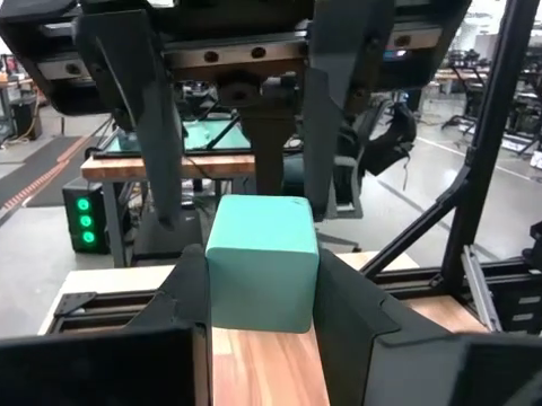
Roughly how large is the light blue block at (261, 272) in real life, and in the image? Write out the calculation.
True size ≈ 4.1 cm
Edge pixels: (259, 329), (265, 196)
Size in the image = sqrt((265 - 259)^2 + (329 - 196)^2) = 133 px
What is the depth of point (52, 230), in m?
2.991
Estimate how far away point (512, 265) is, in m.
0.785
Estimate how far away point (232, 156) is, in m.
1.770
